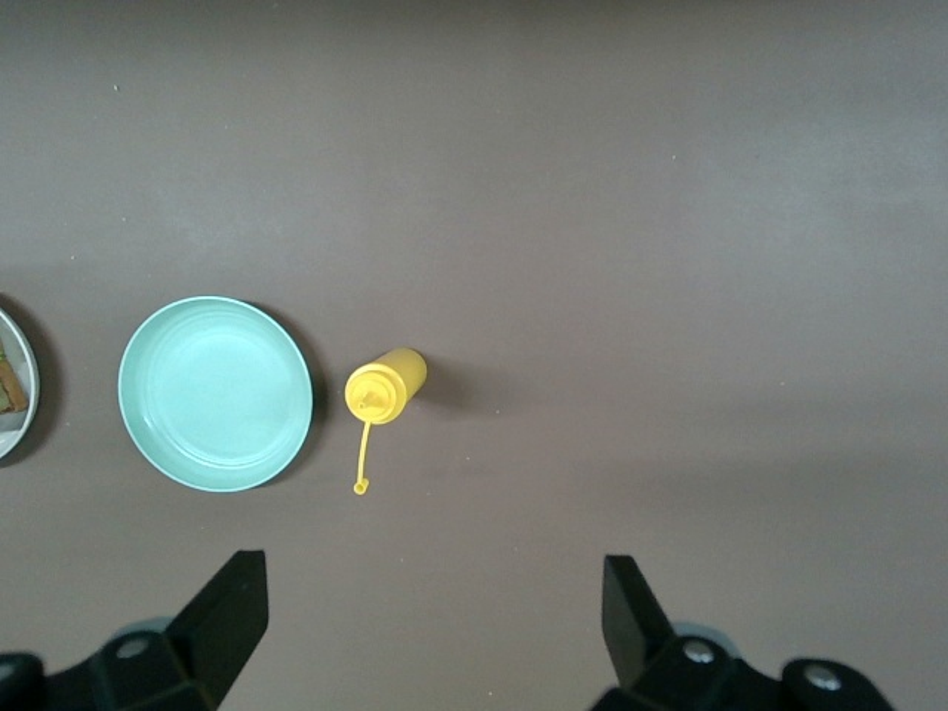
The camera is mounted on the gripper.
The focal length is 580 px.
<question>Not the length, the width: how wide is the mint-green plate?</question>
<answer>196 mm.</answer>
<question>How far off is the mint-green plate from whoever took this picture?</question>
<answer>584 mm.</answer>
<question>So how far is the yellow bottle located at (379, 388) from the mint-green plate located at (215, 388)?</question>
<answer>248 mm.</answer>
